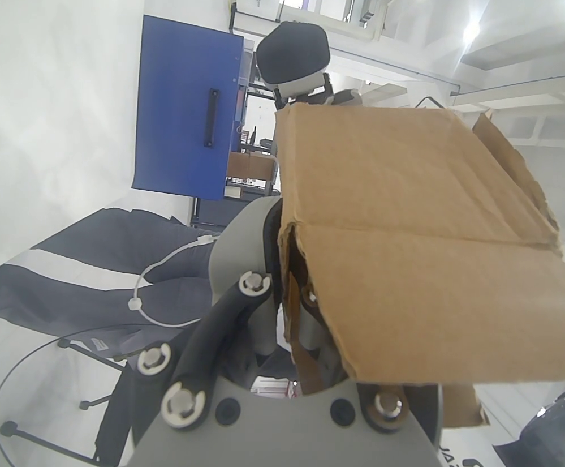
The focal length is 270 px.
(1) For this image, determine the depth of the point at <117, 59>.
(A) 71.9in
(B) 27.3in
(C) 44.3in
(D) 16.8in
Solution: D
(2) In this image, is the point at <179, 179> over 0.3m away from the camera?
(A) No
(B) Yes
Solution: B
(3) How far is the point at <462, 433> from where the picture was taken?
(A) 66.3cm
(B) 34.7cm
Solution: B
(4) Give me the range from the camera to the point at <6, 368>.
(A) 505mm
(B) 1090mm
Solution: B
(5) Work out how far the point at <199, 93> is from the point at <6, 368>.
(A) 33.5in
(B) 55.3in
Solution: B
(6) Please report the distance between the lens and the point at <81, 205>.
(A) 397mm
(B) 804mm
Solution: A
